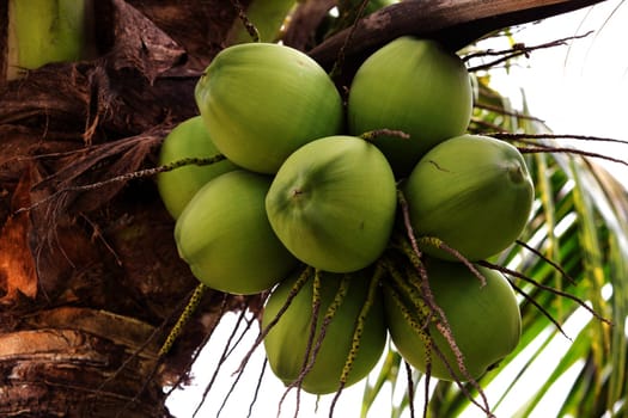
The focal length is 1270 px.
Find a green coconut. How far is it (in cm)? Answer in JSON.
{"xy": [266, 103], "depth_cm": 178.5}
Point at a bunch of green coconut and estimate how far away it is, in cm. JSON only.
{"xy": [352, 209], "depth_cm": 168.9}
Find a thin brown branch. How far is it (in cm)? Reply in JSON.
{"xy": [546, 288], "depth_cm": 185.1}
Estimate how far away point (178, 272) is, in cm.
214.1
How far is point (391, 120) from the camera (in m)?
1.811
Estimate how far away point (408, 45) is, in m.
1.848
